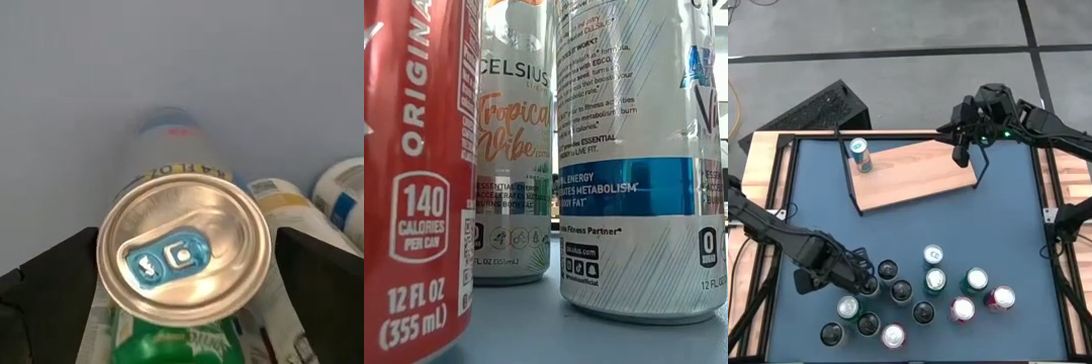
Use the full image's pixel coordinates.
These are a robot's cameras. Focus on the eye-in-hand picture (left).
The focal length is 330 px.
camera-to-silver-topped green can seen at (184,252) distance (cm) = 9.7
